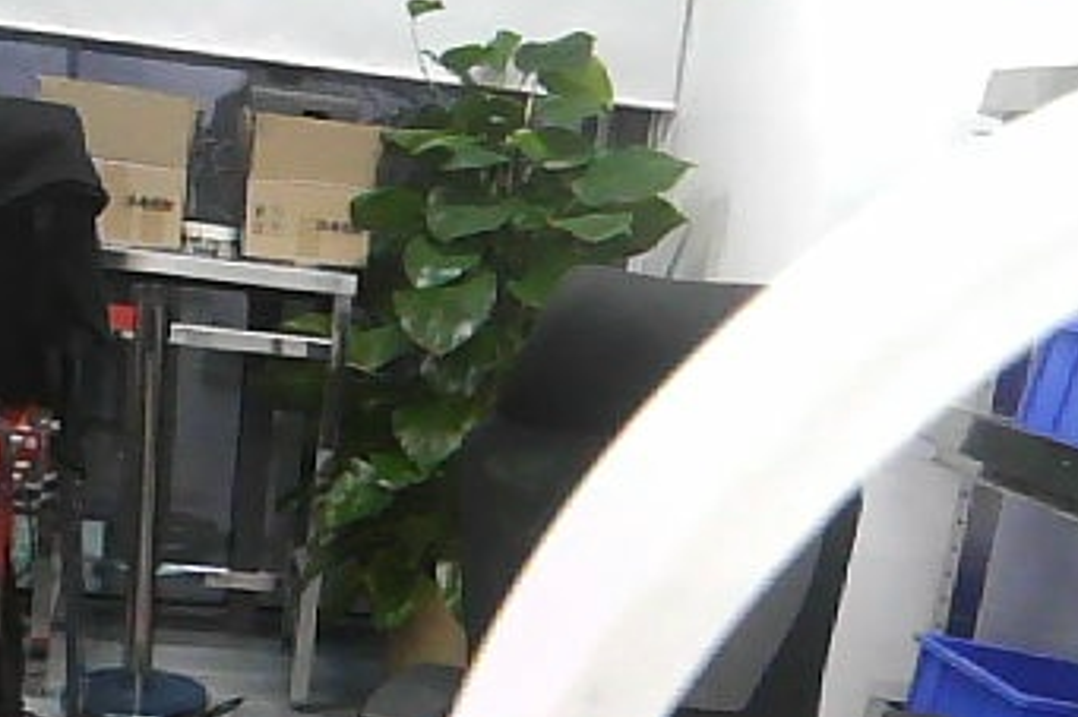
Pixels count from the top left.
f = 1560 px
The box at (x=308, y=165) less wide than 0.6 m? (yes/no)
Yes
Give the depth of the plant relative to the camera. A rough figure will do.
Maybe 3.6 m.
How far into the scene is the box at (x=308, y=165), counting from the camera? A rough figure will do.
I'd estimate 3.7 m.
